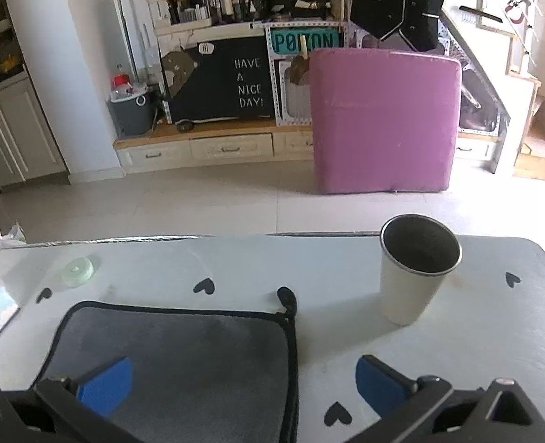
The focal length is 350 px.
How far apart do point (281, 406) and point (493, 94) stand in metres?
2.08

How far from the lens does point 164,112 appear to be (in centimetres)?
208.0

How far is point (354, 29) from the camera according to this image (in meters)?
1.50

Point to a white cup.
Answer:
[414,270]

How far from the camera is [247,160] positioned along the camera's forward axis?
2.04 meters

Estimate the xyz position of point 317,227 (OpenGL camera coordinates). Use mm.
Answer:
(210, -24, -1622)

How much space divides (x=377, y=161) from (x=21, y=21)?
2195 millimetres

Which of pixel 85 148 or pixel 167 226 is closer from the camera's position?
pixel 167 226

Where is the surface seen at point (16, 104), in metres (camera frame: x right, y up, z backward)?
(-1.670, 0.865, -1.763)

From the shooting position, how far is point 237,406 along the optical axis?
0.29m

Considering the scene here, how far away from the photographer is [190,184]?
6.467ft

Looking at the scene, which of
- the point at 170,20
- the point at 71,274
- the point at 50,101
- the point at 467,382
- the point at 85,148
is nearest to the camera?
the point at 467,382

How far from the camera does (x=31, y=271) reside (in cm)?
47.0

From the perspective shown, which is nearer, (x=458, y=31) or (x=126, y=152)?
(x=458, y=31)

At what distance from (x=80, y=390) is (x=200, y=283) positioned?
13.79 inches

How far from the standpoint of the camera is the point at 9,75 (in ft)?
5.35

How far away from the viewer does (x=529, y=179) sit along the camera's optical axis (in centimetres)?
190.2

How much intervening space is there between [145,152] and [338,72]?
1246 mm
